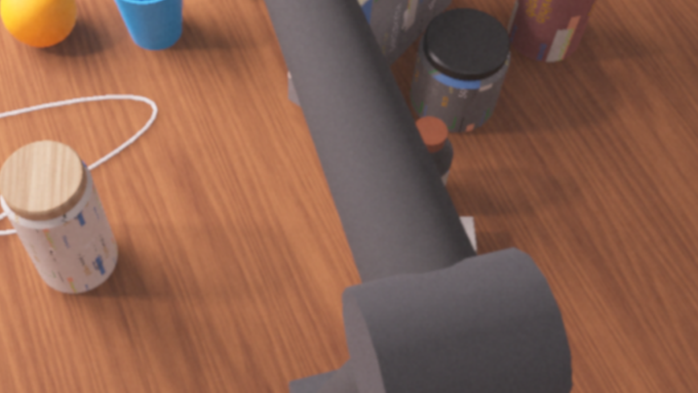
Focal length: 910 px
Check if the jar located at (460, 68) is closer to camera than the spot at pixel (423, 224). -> Nope.
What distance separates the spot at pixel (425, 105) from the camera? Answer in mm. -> 927
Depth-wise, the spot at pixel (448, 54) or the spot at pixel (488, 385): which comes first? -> spot at pixel (488, 385)
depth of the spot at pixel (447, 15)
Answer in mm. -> 897
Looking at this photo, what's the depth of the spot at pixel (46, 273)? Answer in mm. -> 801
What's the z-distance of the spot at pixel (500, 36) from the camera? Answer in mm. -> 887
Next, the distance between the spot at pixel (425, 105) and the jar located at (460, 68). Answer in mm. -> 73
